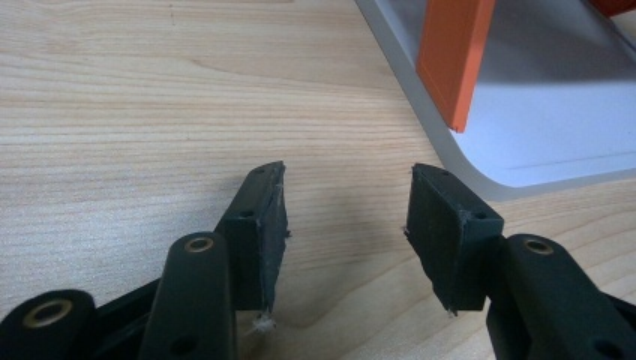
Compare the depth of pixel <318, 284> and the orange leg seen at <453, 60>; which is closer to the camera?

Looks like pixel <318, 284>.

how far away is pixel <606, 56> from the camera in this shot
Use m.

Looks like 0.239 m.

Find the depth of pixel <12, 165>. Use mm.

It's roughly 95 mm from the lens.

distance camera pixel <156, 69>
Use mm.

Depth: 128 mm.

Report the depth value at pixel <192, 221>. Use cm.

10.2 cm or so.

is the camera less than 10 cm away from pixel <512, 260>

Yes.

